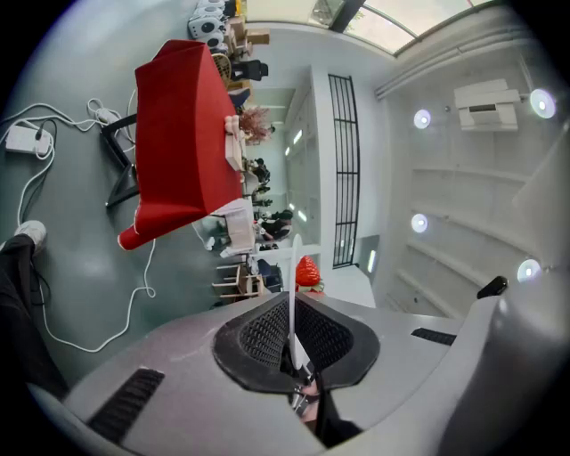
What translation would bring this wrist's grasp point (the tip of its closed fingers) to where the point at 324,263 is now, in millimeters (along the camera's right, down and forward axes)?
(1121, 1079, 3904)

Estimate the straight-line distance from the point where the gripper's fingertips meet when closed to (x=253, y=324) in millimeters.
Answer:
54

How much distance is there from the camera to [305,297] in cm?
9.5

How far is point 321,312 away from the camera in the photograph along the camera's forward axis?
0.237 feet

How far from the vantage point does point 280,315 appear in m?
0.085

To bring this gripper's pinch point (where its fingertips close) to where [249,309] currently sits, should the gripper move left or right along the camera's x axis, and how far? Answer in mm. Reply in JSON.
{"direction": "left", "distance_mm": 32}

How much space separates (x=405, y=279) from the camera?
10.472 ft

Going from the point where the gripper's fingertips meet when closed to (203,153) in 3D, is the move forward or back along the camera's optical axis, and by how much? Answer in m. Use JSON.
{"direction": "forward", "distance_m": 0.286}

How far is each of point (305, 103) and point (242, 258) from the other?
506.7 cm

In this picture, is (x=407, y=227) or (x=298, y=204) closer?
(x=407, y=227)

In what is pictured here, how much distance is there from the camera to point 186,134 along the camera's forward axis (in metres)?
0.317

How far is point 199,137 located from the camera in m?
0.360

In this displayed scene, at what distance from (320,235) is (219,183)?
3.506 meters

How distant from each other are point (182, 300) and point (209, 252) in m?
0.828

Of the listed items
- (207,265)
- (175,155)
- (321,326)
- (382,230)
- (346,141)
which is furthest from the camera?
(382,230)

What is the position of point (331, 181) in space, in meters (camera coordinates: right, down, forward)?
(1.156, -1.206, 3.381)

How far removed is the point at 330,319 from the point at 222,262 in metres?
2.408

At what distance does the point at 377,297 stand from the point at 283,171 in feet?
20.828

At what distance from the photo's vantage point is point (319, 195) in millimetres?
3596

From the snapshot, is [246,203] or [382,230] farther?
[382,230]

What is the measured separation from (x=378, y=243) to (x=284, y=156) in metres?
5.120

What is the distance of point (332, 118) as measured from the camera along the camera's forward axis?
2.884 meters

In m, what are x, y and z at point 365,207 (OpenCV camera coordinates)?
(2.385, -0.577, 3.804)

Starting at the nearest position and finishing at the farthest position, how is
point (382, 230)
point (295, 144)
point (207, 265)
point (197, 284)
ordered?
point (197, 284) < point (207, 265) < point (382, 230) < point (295, 144)

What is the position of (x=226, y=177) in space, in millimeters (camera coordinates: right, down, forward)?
(-329, -263, 663)

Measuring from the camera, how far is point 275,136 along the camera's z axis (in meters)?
5.301

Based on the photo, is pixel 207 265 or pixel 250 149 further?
pixel 250 149
